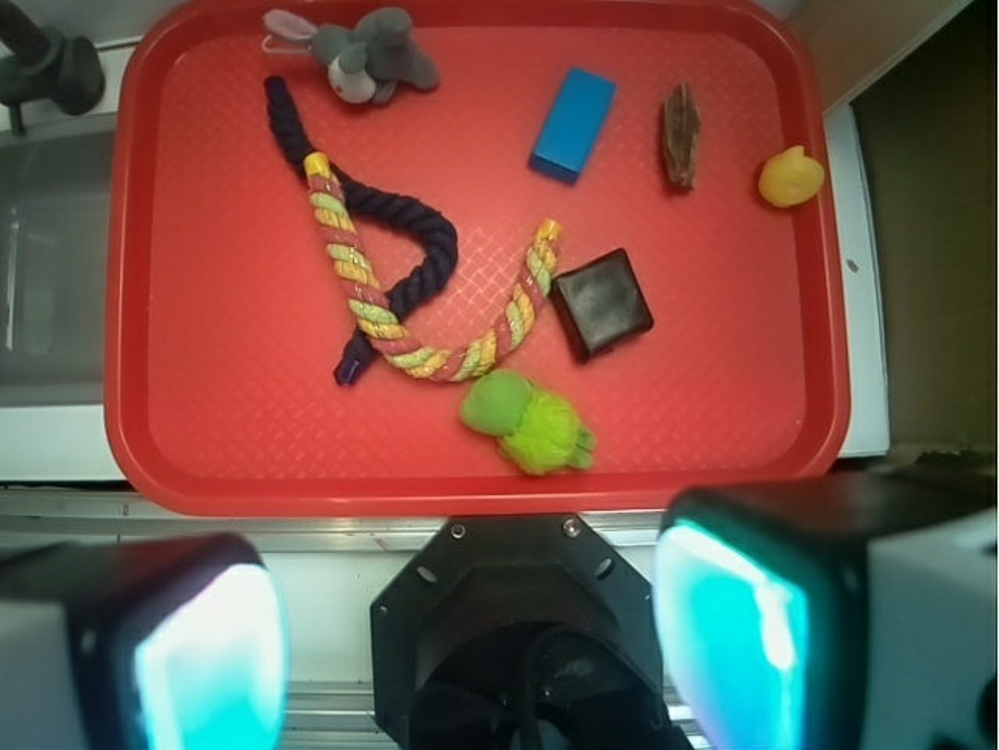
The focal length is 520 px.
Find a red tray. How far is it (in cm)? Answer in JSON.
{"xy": [230, 417], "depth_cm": 28.4}
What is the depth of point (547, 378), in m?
0.29
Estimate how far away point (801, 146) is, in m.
0.29
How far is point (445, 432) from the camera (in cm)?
28.5
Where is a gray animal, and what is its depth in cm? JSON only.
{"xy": [366, 61], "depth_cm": 26.8}
